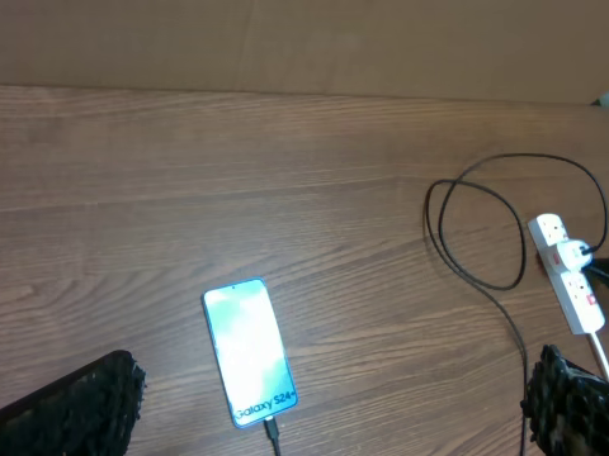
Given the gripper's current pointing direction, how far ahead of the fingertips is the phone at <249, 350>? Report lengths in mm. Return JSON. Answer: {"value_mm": 298}
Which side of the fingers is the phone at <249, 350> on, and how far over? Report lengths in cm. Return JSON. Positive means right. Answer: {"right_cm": -10.9}
